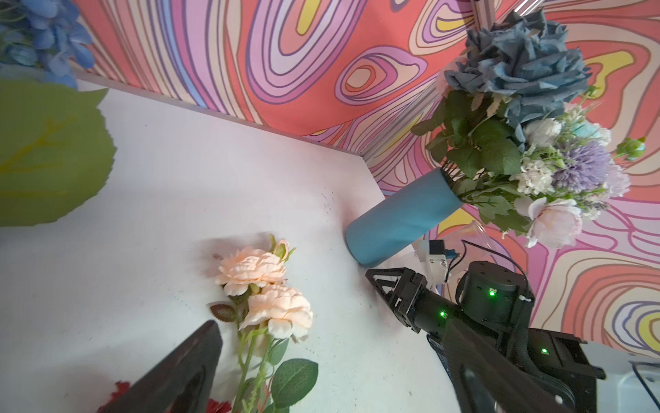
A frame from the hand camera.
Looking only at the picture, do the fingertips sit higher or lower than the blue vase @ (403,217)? lower
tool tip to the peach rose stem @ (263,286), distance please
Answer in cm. 16.5 centimetres
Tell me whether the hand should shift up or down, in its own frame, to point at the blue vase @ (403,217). down
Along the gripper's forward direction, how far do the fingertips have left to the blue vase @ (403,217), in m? 0.278 metres
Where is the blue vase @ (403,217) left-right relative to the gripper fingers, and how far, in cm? 12.4 centimetres to the right
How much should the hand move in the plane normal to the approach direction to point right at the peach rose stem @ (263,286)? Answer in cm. 6.9 centimetres to the left, 9.3 centimetres down
